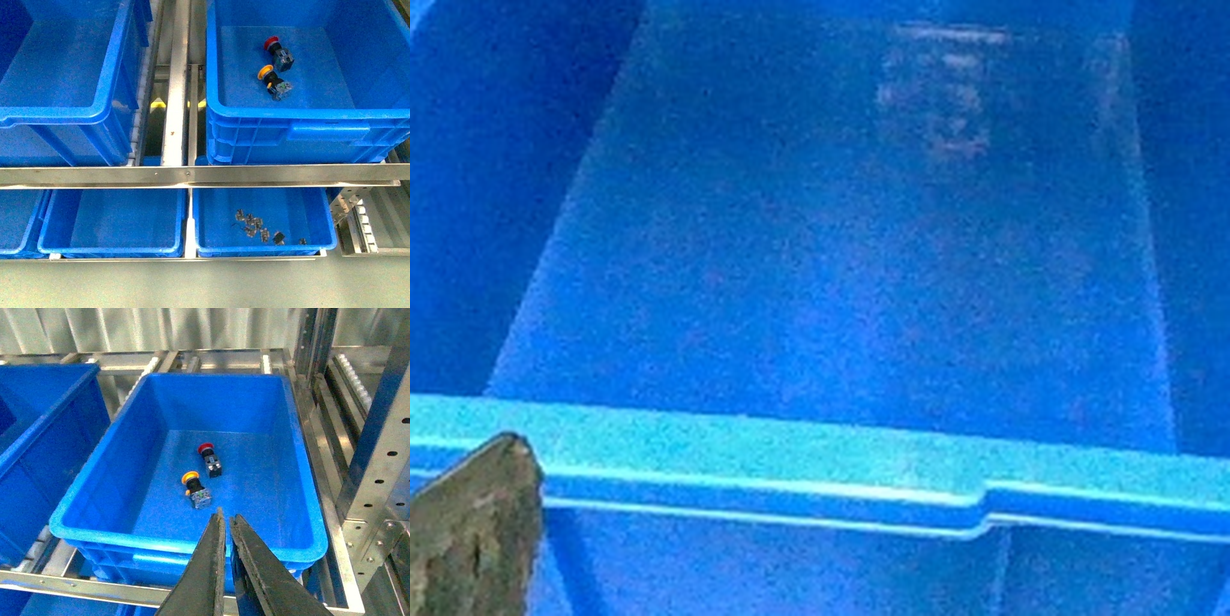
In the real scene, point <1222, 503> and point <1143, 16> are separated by 45.4 cm, point to point.
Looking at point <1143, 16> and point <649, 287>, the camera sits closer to point <649, 287>.
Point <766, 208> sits 63.7 cm from the camera.
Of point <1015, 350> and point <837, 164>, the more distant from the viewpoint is point <837, 164>.
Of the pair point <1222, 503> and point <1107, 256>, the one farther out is point <1107, 256>.
